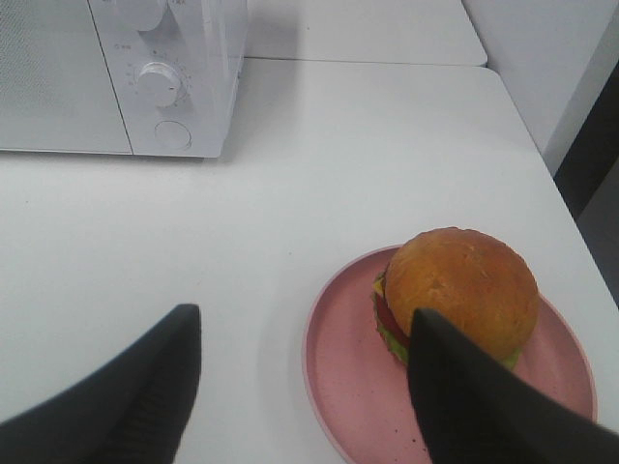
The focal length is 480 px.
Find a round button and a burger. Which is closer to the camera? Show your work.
Round button: at (172, 134), depth ≈ 48.8 cm
Burger: at (455, 271), depth ≈ 29.6 cm
Compare the depths: 29.6 < 48.8
Closer: burger
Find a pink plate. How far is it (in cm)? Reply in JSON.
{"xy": [355, 382], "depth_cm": 33.9}
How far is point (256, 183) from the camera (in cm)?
50.0
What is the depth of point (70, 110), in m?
0.462
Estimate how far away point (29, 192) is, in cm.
48.4
